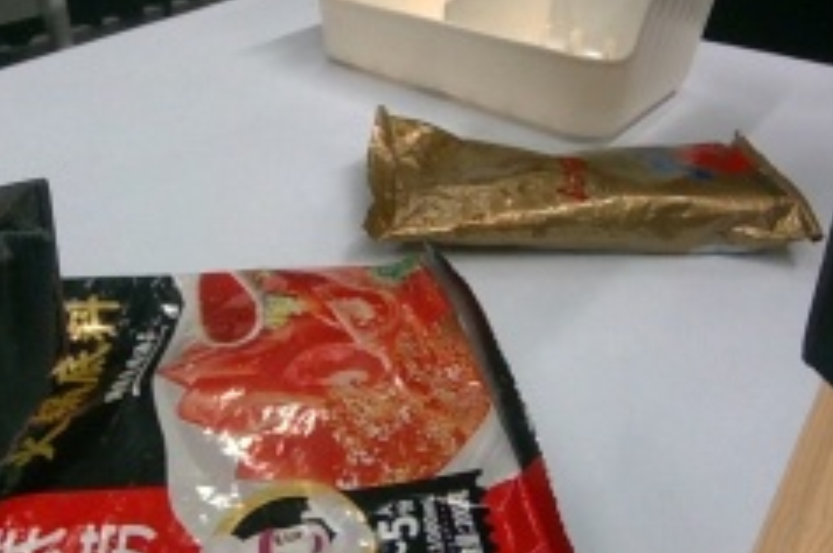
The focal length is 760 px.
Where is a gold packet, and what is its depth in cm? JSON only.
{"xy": [680, 197], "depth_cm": 32.1}
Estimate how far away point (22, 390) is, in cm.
7.4
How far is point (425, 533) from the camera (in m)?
0.173
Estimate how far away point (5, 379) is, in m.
0.071
